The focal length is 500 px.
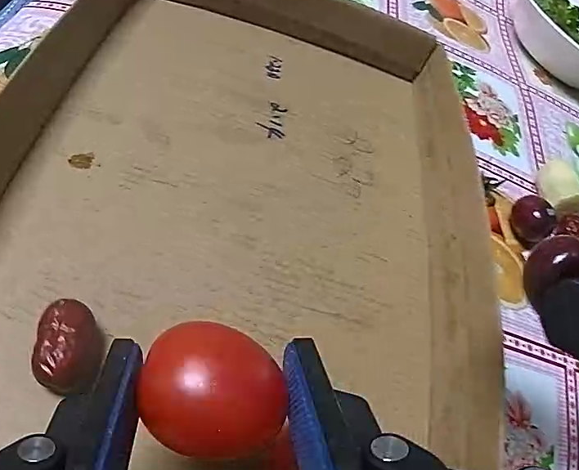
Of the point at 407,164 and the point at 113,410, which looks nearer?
the point at 113,410

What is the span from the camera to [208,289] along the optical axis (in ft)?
0.626

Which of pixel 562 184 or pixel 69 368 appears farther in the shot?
pixel 562 184

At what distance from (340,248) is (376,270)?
1.9cm

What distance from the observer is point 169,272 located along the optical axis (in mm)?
189

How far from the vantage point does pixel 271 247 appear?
8.29 inches

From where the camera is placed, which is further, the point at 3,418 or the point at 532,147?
the point at 532,147

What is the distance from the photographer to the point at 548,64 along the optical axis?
0.408m

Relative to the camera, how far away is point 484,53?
0.393m

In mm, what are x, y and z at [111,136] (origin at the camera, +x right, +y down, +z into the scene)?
(-81, -45, 218)

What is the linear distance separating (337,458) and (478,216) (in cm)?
16.6

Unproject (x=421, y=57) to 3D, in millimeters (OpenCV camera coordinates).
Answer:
(90, -115, 312)

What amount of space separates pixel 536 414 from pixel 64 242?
0.226 meters

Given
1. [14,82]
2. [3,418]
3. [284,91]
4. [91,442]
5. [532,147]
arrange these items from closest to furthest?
1. [91,442]
2. [3,418]
3. [14,82]
4. [284,91]
5. [532,147]

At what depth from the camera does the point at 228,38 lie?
0.947 feet

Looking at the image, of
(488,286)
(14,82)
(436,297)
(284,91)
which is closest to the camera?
(14,82)

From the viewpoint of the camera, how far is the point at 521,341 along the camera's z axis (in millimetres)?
234

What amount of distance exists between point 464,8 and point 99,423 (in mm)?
483

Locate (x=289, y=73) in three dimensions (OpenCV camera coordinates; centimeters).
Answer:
(0.2, -9.4, 28.5)

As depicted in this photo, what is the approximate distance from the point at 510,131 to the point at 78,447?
1.135 feet

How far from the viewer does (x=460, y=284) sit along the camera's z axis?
21.4 cm

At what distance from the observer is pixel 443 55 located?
29.3cm

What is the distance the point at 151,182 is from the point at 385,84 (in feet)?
0.582
